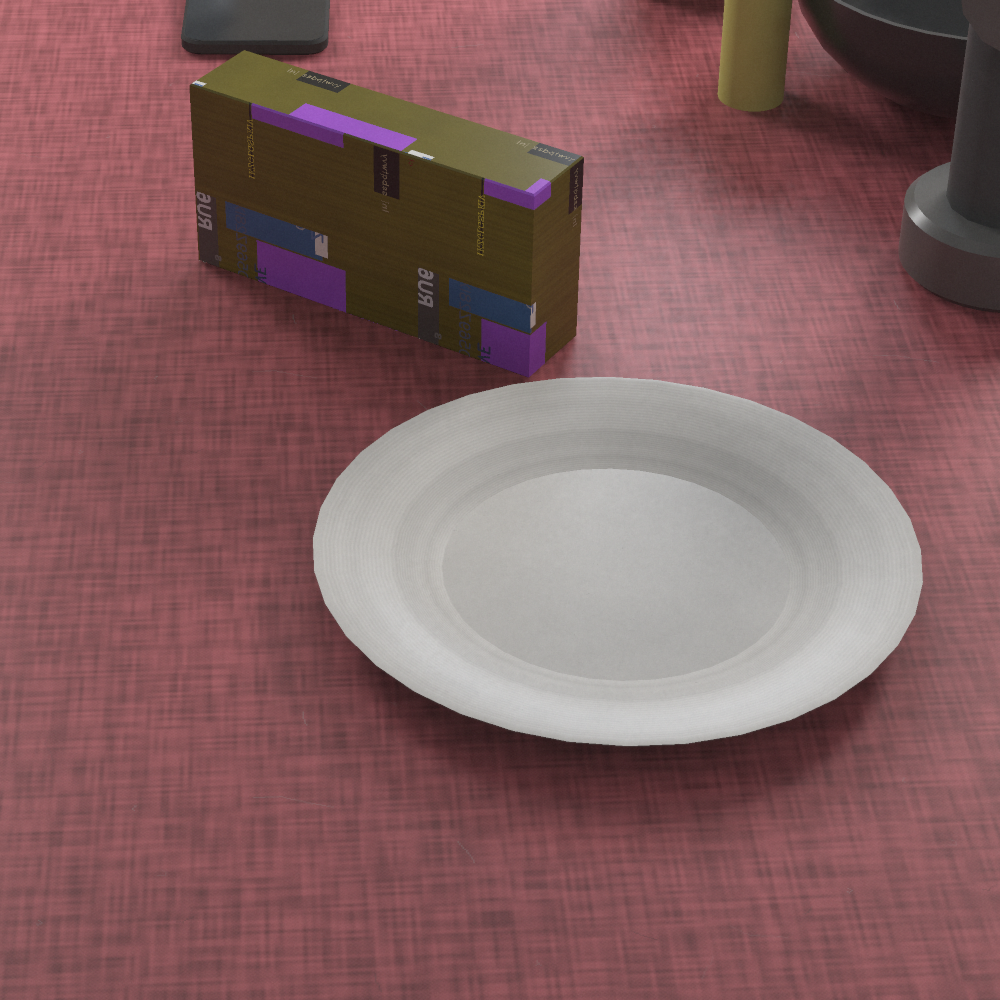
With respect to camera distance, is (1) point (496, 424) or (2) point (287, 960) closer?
(2) point (287, 960)

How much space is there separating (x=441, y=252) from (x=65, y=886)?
0.366 meters

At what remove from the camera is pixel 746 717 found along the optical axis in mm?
967

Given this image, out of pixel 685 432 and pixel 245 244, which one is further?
pixel 245 244

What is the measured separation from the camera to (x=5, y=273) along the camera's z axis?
1.233 metres

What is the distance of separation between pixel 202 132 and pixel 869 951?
0.510m

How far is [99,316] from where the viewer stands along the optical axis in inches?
47.42

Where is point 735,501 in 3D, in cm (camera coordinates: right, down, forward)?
(9.6, 0.1, 109.2)

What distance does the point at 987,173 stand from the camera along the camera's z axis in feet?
3.942

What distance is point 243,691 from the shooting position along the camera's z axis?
996mm

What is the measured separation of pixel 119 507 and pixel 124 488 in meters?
0.013

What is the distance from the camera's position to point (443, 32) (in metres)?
1.442

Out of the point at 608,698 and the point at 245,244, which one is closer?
the point at 608,698

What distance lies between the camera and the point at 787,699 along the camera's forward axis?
97.6cm

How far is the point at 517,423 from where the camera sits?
1.121 m

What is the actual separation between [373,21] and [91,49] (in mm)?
153

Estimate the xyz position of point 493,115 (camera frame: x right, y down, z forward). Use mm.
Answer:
(-3, -196, 1366)
